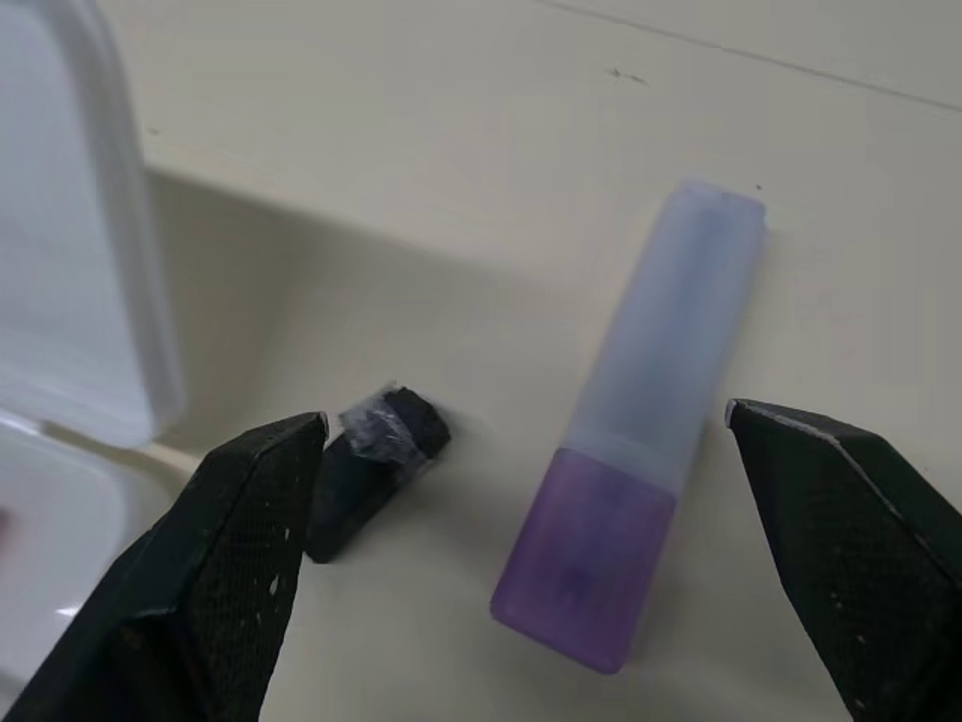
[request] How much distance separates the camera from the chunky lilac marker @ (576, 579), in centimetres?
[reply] about 11.1 centimetres
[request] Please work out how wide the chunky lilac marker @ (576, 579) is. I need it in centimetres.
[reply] about 2.7 centimetres
